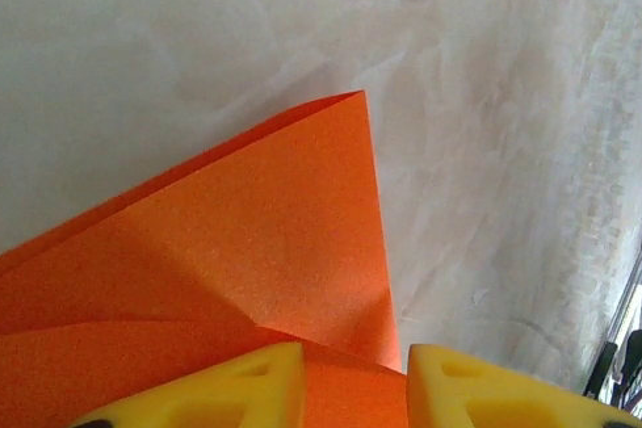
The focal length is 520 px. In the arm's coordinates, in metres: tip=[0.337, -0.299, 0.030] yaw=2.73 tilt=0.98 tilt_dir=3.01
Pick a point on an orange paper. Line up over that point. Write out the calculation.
Orange paper: pixel (247, 248)
Spot straight below the gripper: (311, 350)
Gap right in the image ≈ -0.014 m
Gap up in the image ≈ 0.024 m
Image right, in the arm's axes = (cos(yaw), sin(yaw)) = (cos(2.73), sin(2.73)) = (-0.916, 0.400)
Image up, in the arm's axes = (-sin(yaw), cos(yaw)) = (-0.400, -0.916)
Move = gap right * image right + gap up * image up = -0.014 * (-0.916, 0.400) + 0.024 * (-0.400, -0.916) = (0.003, -0.028) m
Target = tip + move = (0.337, -0.299) + (0.003, -0.028) = (0.340, -0.327) m
Distance to move = sqrt(0.003^2 + (-0.028)^2) = 0.028 m
Lined up already (within 0.02 m)? 0.028 >= 0.02, so no
